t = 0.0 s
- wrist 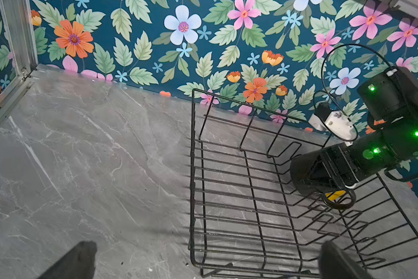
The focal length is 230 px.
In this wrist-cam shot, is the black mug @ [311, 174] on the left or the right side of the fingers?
Right

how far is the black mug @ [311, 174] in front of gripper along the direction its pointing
Roughly 295 millimeters

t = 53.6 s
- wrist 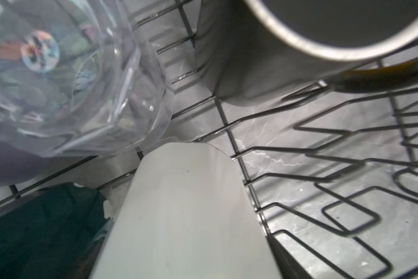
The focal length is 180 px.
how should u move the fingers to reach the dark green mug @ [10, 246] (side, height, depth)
Left 82 millimeters, up 10 millimeters and back 5 millimeters

